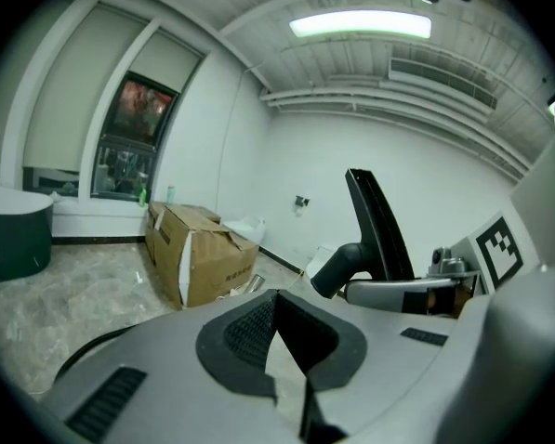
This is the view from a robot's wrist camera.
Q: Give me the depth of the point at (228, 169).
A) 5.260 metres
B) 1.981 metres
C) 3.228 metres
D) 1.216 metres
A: B)
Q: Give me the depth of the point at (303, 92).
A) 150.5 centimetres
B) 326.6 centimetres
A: A)
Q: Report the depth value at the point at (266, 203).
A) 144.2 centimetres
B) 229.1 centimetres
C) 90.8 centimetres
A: B)
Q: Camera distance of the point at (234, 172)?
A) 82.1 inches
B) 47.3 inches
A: A)
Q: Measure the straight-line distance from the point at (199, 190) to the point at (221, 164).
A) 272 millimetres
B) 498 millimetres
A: B)
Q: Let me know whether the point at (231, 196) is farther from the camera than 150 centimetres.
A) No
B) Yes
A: B)
